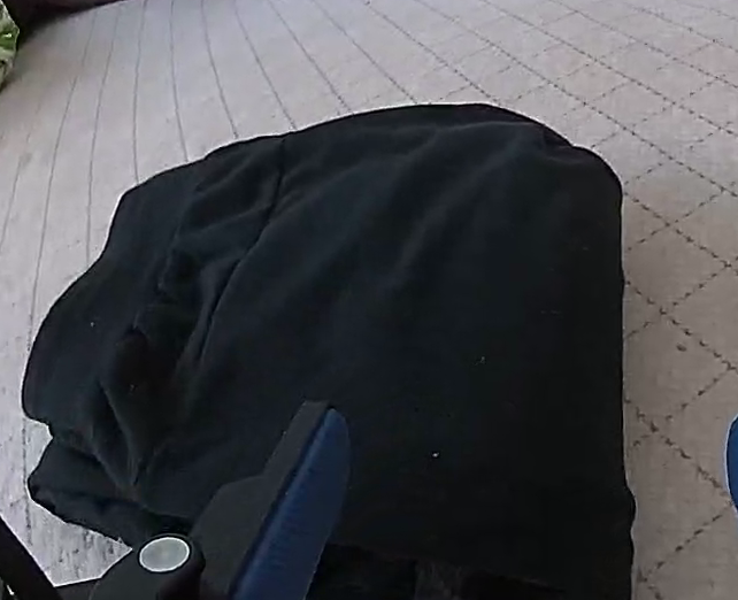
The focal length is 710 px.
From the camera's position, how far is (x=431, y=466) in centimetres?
15.1

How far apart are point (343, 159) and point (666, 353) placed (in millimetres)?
125

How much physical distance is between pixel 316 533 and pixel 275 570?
1.6 cm

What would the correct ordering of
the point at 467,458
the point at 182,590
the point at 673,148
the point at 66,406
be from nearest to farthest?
the point at 182,590 < the point at 467,458 < the point at 66,406 < the point at 673,148

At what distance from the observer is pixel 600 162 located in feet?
0.732

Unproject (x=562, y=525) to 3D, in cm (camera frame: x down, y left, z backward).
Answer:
(5.0, -4.0, -14.4)

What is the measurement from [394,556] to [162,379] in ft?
0.274

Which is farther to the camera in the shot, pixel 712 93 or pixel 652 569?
pixel 712 93

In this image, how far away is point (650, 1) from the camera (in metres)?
0.425

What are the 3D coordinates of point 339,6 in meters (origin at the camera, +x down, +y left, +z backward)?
(-0.250, 0.033, -0.575)

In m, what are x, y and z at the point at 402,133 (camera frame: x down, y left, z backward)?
(-0.057, -0.011, -0.238)

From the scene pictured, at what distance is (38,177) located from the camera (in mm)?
467

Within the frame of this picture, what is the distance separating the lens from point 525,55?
40.5cm

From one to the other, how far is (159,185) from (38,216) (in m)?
0.205

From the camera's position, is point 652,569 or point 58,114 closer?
point 652,569

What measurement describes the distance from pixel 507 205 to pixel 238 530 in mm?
137

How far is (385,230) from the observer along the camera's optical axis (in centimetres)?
19.9

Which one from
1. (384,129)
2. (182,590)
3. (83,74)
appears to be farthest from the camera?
(83,74)

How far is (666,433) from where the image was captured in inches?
7.54

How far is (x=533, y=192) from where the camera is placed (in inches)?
7.97

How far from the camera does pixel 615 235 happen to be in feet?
0.671

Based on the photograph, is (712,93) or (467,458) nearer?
(467,458)

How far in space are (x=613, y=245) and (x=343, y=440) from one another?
120 millimetres
